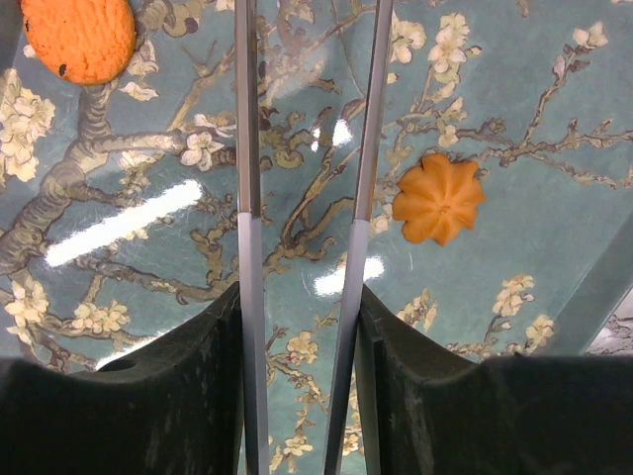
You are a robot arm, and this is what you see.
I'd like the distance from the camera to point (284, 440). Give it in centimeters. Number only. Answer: 21.8
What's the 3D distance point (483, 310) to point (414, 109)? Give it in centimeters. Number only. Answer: 11.0
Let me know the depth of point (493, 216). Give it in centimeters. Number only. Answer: 18.9
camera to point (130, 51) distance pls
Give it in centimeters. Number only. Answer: 15.4
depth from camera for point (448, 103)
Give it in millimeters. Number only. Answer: 171
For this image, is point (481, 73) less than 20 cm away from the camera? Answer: yes
